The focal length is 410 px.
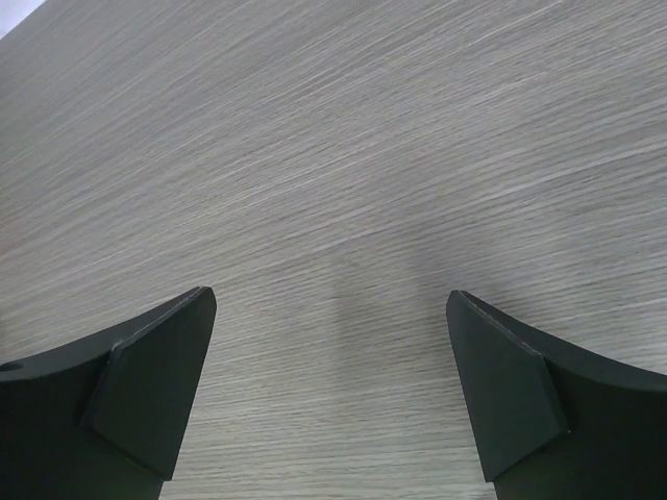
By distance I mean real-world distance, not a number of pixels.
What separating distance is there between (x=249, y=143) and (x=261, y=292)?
0.107m

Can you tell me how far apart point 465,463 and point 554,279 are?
3.68 inches

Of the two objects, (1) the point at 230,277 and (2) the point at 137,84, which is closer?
(1) the point at 230,277

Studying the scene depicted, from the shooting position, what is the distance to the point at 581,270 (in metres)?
0.180

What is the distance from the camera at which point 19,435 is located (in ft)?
0.199

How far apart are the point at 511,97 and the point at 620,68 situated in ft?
0.156

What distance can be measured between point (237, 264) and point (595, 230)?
20.4 centimetres

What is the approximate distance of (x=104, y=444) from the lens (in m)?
0.082

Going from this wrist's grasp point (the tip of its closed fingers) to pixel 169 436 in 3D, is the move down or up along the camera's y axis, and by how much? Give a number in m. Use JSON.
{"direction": "down", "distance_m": 0.034}

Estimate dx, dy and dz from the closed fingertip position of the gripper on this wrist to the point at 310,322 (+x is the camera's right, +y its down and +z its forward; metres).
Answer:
(-0.012, 0.024, 0.089)

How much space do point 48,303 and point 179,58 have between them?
249 mm

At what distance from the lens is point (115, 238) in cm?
34.0

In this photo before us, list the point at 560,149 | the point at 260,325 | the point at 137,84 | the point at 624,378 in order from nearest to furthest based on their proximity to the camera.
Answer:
the point at 624,378, the point at 560,149, the point at 260,325, the point at 137,84

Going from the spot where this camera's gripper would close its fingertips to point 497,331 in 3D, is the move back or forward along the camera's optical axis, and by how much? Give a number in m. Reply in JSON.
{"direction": "back", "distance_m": 0.045}

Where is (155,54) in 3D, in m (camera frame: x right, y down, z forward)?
(-0.161, -0.175, 0.364)

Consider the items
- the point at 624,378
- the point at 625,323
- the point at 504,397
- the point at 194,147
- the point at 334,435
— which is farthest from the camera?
the point at 194,147

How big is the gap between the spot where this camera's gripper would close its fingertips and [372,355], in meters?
0.081

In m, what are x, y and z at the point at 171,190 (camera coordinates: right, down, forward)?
(-0.128, -0.046, 0.318)

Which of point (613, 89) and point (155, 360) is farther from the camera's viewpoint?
point (613, 89)

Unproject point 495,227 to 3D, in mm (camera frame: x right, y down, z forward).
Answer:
(79, -11, 200)

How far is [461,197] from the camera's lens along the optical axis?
21.1cm

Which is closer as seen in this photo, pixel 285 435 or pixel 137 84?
pixel 285 435

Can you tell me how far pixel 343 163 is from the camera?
249mm

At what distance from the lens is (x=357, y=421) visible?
213 mm

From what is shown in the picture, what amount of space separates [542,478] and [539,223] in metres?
0.134

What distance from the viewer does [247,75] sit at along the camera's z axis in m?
0.303

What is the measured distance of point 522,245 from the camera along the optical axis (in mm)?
193
